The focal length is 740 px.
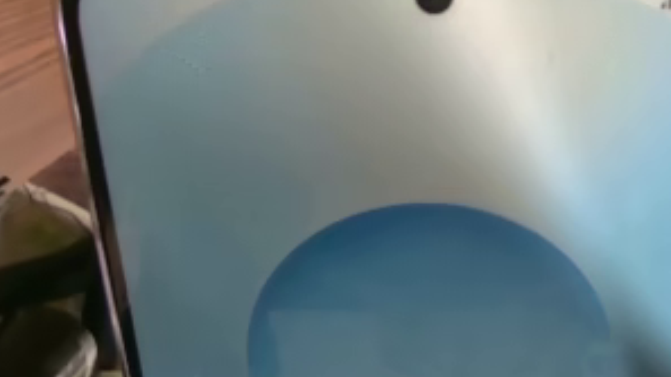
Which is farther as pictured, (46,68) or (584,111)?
(46,68)

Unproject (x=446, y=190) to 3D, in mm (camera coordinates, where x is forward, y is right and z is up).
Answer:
(74, 11, 0)

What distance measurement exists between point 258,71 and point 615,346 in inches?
1.89

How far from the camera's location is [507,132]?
0.071m

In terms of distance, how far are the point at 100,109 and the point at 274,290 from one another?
0.026 metres

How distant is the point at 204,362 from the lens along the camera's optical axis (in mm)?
86

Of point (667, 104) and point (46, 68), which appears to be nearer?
point (667, 104)

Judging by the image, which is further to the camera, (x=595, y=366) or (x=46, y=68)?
(x=46, y=68)

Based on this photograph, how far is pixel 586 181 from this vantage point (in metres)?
0.071

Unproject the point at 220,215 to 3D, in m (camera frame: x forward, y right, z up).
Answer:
(0.079, -0.012, -0.003)

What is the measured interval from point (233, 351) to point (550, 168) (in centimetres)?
4.1

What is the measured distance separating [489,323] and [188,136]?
37mm

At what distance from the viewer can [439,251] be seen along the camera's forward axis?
7.6 cm

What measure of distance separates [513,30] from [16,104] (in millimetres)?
607

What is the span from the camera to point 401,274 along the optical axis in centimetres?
7.8

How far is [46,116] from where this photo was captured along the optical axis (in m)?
0.683

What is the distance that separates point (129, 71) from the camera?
0.245 ft

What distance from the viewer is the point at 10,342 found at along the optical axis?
1.641ft

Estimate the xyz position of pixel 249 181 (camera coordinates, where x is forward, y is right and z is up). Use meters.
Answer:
(0.077, -0.008, 0.001)

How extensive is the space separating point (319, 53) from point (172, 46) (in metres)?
0.014

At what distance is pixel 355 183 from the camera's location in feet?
0.247
